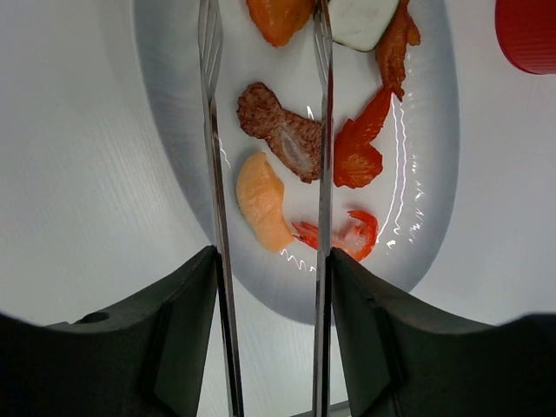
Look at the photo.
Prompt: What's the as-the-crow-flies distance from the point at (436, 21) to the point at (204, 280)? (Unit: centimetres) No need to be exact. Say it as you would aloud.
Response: twenty-one centimetres

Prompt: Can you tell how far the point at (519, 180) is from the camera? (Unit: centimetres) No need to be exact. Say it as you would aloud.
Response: thirty centimetres

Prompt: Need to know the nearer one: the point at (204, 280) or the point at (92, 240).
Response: the point at (204, 280)

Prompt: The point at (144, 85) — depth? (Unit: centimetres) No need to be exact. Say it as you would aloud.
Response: nineteen centimetres

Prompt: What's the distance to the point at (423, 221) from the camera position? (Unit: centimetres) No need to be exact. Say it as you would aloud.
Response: twenty-seven centimetres

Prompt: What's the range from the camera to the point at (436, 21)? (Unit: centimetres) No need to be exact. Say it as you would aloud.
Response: twenty-one centimetres

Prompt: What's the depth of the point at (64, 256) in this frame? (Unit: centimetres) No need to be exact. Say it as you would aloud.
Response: twenty-five centimetres

